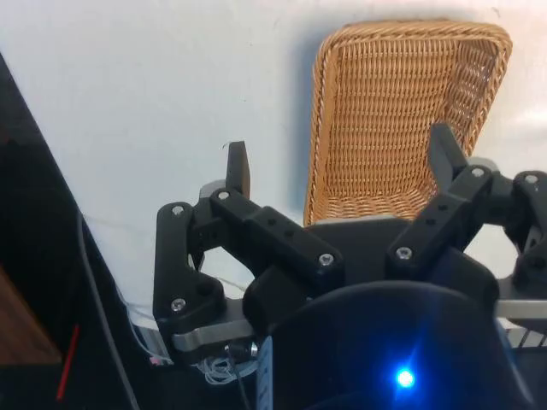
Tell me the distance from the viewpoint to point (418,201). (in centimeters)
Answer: I'd estimate 70.8 centimeters.
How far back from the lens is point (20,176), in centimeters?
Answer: Maybe 141.0 centimeters.
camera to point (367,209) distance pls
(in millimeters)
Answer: 704 millimeters from the camera.
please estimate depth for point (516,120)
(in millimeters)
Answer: Around 635 millimeters.
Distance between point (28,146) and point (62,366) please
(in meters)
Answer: About 0.651 meters, straight-line.
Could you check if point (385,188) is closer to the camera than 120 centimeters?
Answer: yes
